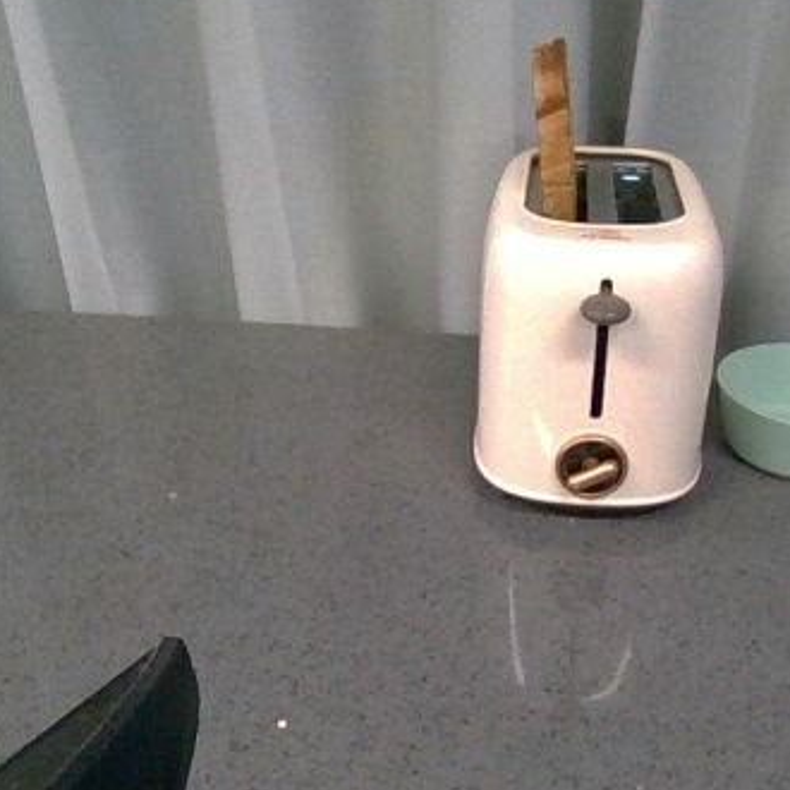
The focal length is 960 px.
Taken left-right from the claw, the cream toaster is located 4.9 cm to the right.
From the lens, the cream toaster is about 47.7 cm away.
